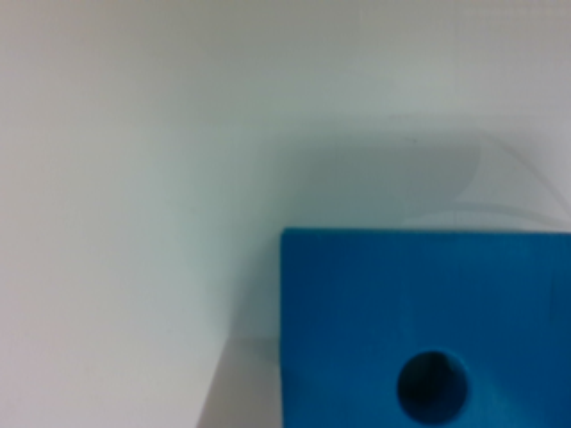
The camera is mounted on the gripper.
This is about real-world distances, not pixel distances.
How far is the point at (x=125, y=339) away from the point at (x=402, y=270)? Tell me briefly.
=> Straight line: 78 mm.
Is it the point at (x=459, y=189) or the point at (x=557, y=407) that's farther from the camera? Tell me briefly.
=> The point at (x=459, y=189), it's more distant.
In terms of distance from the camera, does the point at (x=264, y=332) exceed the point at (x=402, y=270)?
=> yes
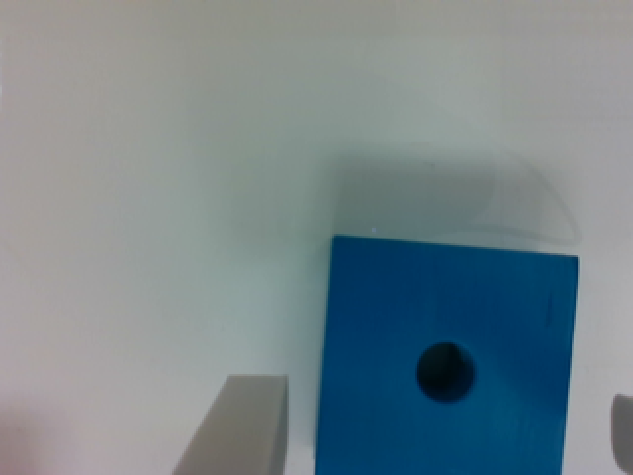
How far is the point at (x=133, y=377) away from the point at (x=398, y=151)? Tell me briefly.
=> Straight line: 111 mm.
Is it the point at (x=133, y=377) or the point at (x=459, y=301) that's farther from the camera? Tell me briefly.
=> The point at (x=133, y=377), it's more distant.
